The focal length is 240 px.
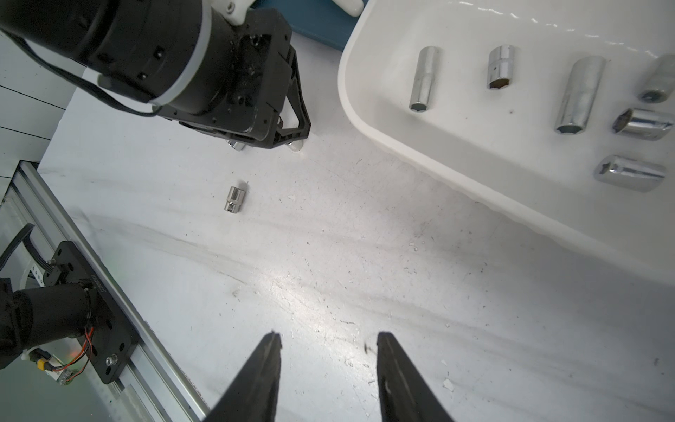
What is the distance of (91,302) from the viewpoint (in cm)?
30.4

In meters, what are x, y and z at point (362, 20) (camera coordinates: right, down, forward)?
(0.024, -0.129, 0.172)

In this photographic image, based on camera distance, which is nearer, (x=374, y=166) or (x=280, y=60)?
(x=280, y=60)

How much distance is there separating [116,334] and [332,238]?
0.296 m

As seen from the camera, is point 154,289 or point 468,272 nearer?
point 468,272

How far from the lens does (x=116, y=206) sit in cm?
33.1

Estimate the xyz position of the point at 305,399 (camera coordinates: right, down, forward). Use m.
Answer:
(-0.023, 0.165, 0.222)

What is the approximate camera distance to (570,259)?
0.567ft

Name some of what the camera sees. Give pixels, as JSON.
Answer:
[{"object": "storage box", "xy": [364, 120]}]

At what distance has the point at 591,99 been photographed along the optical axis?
171mm

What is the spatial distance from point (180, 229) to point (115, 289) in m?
0.127

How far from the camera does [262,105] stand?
12.5cm

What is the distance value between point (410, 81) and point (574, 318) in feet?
0.714

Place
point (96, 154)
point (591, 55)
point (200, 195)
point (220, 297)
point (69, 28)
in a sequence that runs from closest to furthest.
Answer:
point (69, 28), point (591, 55), point (220, 297), point (200, 195), point (96, 154)

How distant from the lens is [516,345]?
0.177 metres

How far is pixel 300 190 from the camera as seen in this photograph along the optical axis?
0.808ft

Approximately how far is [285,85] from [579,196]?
0.220 m

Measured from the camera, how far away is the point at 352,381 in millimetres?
211
